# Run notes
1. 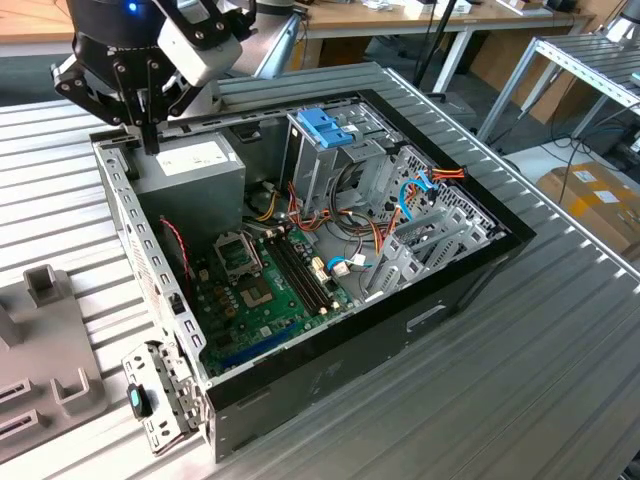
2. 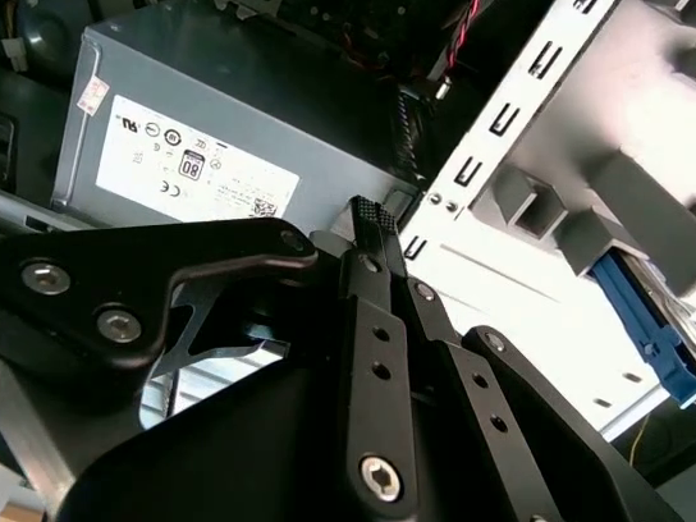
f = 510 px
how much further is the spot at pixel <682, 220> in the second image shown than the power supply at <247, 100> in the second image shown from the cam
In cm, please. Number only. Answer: 8.0
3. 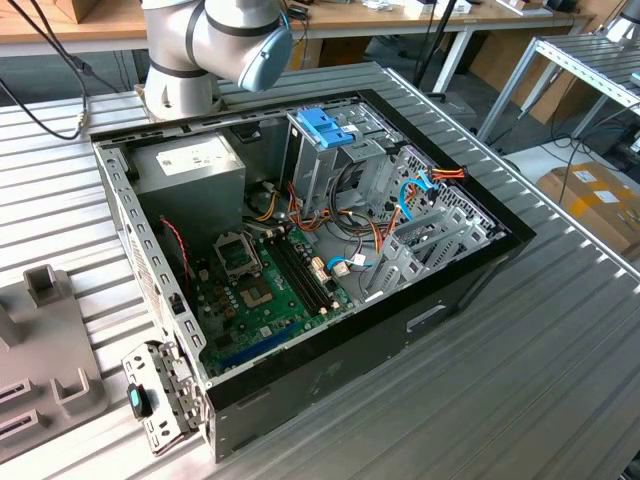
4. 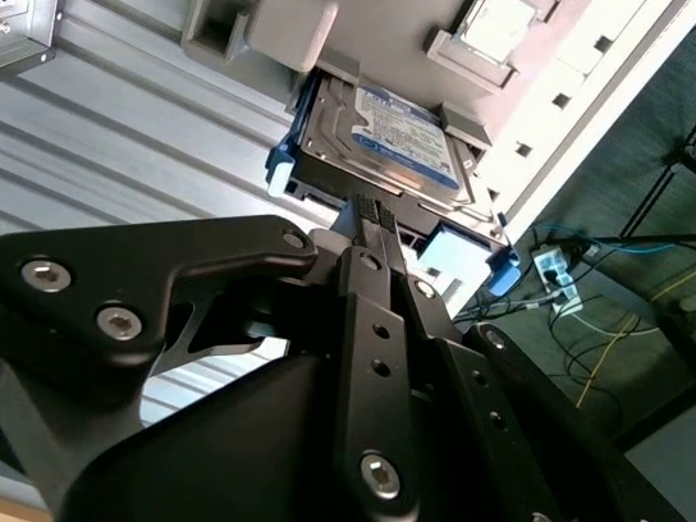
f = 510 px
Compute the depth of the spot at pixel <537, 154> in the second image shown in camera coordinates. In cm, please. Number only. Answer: 35.8
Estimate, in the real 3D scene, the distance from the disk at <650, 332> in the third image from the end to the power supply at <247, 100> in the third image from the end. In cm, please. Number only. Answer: 25.9
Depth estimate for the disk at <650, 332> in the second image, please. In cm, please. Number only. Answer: 29.6
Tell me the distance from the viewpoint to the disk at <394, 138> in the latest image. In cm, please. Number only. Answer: 26.0
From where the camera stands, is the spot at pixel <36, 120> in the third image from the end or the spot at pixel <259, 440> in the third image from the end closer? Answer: spot at pixel <259, 440> in the third image from the end
